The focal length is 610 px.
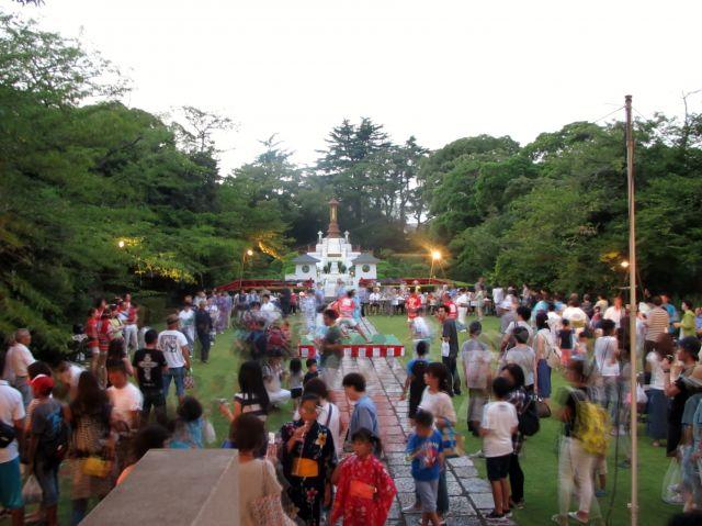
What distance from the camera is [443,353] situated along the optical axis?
1032 cm

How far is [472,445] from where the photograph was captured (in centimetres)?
818

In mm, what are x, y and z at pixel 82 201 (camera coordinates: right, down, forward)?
(-6478, -1484, 14773)

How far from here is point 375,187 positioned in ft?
211

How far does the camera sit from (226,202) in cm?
3241

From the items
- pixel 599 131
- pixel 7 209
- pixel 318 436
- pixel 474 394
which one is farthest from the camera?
pixel 599 131

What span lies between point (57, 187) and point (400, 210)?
5464 cm

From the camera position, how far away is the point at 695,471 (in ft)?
17.6

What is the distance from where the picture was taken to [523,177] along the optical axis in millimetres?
36062

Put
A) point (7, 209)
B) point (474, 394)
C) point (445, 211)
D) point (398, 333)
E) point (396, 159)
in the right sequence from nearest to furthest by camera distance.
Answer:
point (474, 394) → point (7, 209) → point (398, 333) → point (445, 211) → point (396, 159)

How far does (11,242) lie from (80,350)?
5449 mm

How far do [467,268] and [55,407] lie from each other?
119 feet

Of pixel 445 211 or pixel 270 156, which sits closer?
pixel 445 211

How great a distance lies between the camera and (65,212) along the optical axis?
36.6 feet

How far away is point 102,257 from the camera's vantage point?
13.0m

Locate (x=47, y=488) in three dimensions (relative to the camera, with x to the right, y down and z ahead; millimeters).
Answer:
(-2578, 1911, 5199)

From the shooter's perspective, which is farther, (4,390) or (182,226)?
(182,226)

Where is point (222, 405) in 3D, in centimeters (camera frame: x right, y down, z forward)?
(-123, 136, 584)

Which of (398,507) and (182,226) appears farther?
(182,226)

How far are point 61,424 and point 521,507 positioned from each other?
14.2 ft

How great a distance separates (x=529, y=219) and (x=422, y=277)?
21955 millimetres

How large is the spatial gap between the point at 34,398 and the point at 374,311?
77.1 feet

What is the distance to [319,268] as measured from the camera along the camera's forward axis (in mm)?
46031
